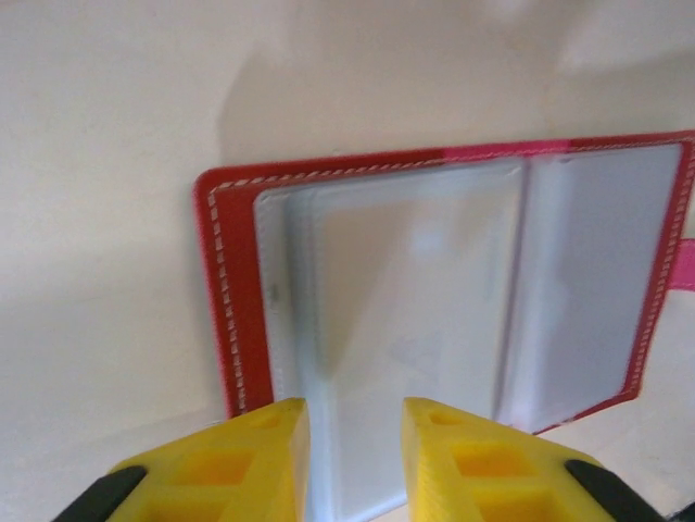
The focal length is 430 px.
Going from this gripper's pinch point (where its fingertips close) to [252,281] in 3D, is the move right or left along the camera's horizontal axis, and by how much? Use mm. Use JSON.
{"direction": "left", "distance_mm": 22}

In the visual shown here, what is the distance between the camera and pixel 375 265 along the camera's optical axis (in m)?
0.105

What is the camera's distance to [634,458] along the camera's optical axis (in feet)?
0.693

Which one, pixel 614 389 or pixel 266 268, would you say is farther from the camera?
pixel 614 389

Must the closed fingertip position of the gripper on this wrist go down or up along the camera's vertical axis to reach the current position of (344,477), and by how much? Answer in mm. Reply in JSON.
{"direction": "down", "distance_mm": 28}

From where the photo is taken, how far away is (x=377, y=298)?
10.8 cm

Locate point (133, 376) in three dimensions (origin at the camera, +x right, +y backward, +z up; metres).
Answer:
(-0.045, -0.090, -0.025)

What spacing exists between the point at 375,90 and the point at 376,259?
0.038 metres

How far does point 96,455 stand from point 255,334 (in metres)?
0.043

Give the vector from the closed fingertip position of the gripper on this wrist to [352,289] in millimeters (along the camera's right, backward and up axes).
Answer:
(-1, -10, 28)

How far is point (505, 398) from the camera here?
0.474ft

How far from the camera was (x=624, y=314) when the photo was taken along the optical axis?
0.158 metres

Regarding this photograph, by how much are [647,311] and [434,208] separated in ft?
0.379

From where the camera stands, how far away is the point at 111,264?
81mm

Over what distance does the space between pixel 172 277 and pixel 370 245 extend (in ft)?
0.147

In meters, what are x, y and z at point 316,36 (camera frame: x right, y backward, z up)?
(-0.006, -0.084, 0.044)

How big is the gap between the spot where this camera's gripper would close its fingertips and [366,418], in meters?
0.027

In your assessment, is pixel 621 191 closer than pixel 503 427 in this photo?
No

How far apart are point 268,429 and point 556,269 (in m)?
0.102

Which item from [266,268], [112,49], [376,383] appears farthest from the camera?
[376,383]

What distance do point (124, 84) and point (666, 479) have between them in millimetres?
313

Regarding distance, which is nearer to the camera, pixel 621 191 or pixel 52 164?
pixel 52 164

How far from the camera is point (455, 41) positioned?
97mm

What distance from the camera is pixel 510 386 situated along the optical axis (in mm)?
144

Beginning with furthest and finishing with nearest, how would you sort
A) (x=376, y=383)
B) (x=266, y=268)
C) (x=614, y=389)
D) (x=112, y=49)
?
(x=614, y=389) → (x=376, y=383) → (x=266, y=268) → (x=112, y=49)

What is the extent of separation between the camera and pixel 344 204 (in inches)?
3.77

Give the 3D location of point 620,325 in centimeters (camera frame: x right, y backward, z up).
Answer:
(10.3, -15.9, -2.5)
